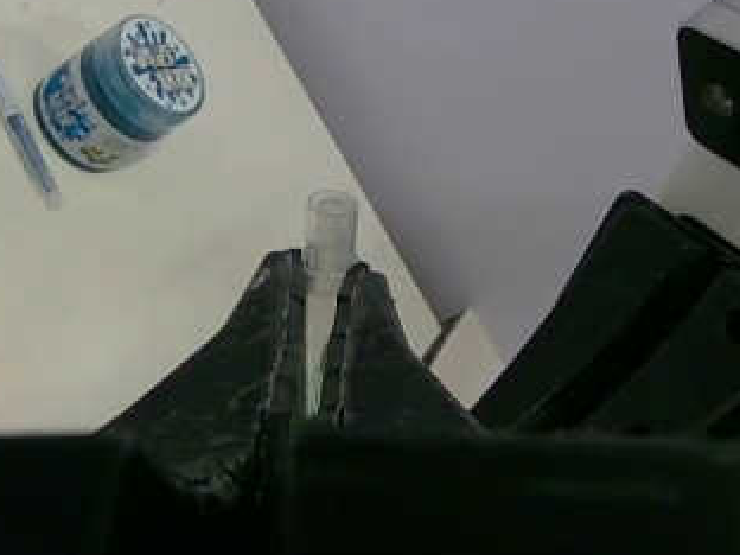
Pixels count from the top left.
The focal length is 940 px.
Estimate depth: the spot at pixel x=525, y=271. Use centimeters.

roughly 80.1 cm

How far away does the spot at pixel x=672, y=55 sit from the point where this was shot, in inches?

roughly 27.2 in

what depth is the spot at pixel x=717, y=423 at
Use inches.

roughly 8.0 in

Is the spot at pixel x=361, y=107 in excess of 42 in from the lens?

no

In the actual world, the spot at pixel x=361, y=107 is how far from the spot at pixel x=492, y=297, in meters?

roughly 0.201 m

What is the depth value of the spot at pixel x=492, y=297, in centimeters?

roughly 82.2 cm

